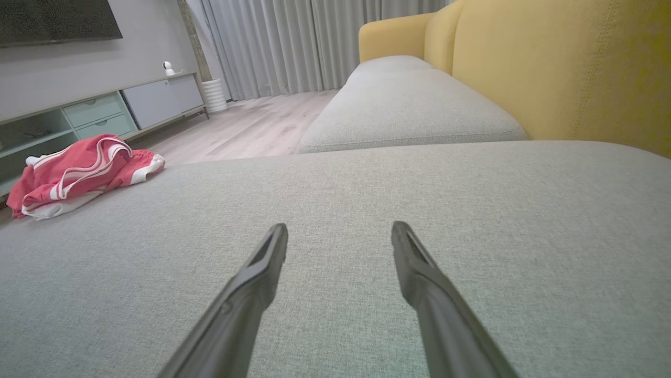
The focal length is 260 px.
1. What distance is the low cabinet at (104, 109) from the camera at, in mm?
1834 mm.
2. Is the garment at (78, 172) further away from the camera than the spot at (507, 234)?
Yep.
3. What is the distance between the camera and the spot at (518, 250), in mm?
202 mm.
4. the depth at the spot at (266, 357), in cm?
16.6 cm.
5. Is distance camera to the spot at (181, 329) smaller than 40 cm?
Yep.
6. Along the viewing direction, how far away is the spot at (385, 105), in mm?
716 mm.
